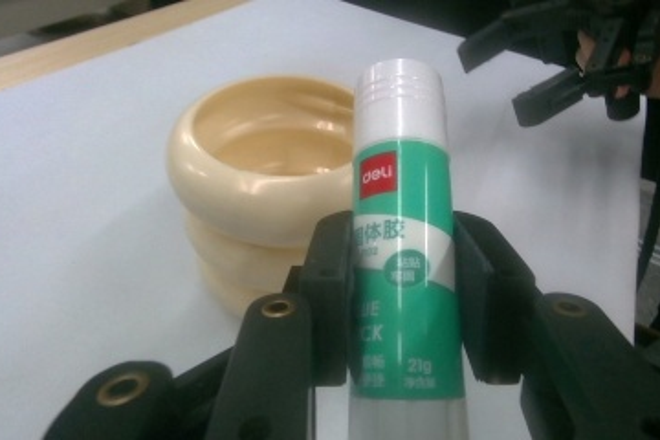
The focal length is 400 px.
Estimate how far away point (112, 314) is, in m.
0.21
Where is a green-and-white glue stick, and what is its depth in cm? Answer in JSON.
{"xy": [407, 402], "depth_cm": 6.6}
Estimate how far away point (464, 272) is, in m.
0.08
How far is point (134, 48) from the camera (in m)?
0.40
